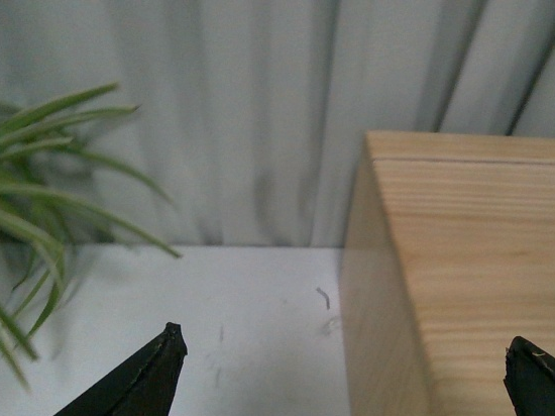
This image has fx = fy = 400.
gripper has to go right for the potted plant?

No.

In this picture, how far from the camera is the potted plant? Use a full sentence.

The potted plant lies at roughly 408 millimeters from the camera.

